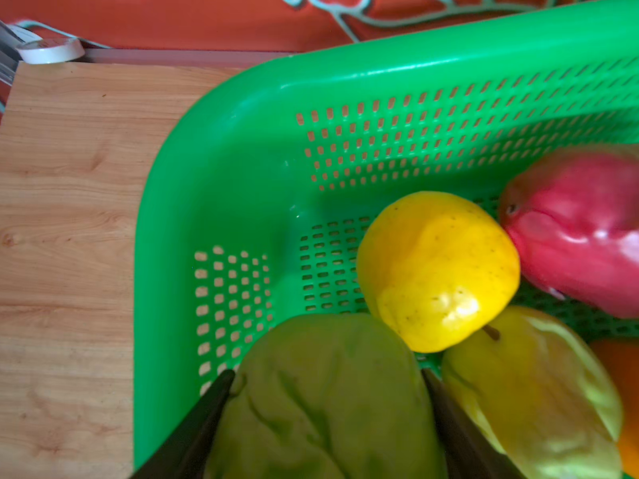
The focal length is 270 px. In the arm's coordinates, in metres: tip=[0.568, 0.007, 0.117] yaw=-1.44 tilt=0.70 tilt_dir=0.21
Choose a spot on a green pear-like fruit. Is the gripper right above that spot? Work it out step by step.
Green pear-like fruit: pixel (325, 414)
Spot straight below the gripper: (323, 385)
Offset right in the picture ≈ 0.002 m
Offset up in the picture ≈ 0.003 m
Picture right, in the arm's axes = (cos(yaw), sin(yaw)) = (cos(-1.44), sin(-1.44)) = (0.130, -0.991)
Picture up, in the arm's axes = (-sin(yaw), cos(yaw)) = (0.991, 0.130)
Move = offset right × picture right + offset up × picture up = 0.002 × (0.130, -0.991) + 0.003 × (0.991, 0.130) = (0.003, -0.002) m
Goal = tip + move = (0.568, 0.007) + (0.003, -0.002) = (0.571, 0.005) m
Distance to move = √(0.003² + (-0.002)²) = 0.004 m
Lined up (within 0.02 m)? 0.004 < 0.02, so yes
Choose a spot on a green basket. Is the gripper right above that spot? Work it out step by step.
Green basket: pixel (226, 124)
Spot straight below the gripper: (323, 385)
Offset right in the picture ≈ -0.042 m
Offset up in the picture ≈ 0.096 m
Picture right, in the arm's axes = (cos(yaw), sin(yaw)) = (cos(-1.44), sin(-1.44)) = (0.130, -0.991)
Picture up, in the arm's axes = (-sin(yaw), cos(yaw)) = (0.991, 0.130)
Move = offset right × picture right + offset up × picture up = -0.042 × (0.130, -0.991) + 0.096 × (0.991, 0.130) = (0.090, 0.054) m
Goal = tip + move = (0.568, 0.007) + (0.090, 0.054) = (0.658, 0.061) m
Distance to move = √(0.090² + 0.054²) = 0.105 m
Lined up (within 0.02 m)? 0.105 ≥ 0.02, so no
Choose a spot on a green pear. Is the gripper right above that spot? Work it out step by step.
Green pear: pixel (533, 394)
Spot straight below the gripper: (323, 385)
Offset right in the picture ≈ 0.085 m
Offset up in the picture ≈ -0.009 m
Picture right, in the arm's axes = (cos(yaw), sin(yaw)) = (cos(-1.44), sin(-1.44)) = (0.130, -0.991)
Picture up, in the arm's axes = (-sin(yaw), cos(yaw)) = (0.991, 0.130)
Move = offset right × picture right + offset up × picture up = 0.085 × (0.130, -0.991) + (-0.009) × (0.991, 0.130) = (0.002, -0.085) m
Goal = tip + move = (0.568, 0.007) + (0.002, -0.085) = (0.570, -0.078) m
Distance to move = √(0.002² + (-0.085)²) = 0.085 m
Lined up (within 0.02 m)? 0.085 ≥ 0.02, so no
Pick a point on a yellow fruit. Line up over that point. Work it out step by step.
Yellow fruit: pixel (438, 270)
Spot straight below the gripper: (323, 385)
Offset right in the picture ≈ 0.047 m
Offset up in the picture ≈ 0.038 m
Picture right, in the arm's axes = (cos(yaw), sin(yaw)) = (cos(-1.44), sin(-1.44)) = (0.130, -0.991)
Picture up, in the arm's axes = (-sin(yaw), cos(yaw)) = (0.991, 0.130)
Move = offset right × picture right + offset up × picture up = 0.047 × (0.130, -0.991) + 0.038 × (0.991, 0.130) = (0.044, -0.042) m
Goal = tip + move = (0.568, 0.007) + (0.044, -0.042) = (0.612, -0.035) m
Distance to move = √(0.044² + (-0.042)²) = 0.061 m
Lined up to begin with (within 0.02 m)? 0.061 ≥ 0.02, so no
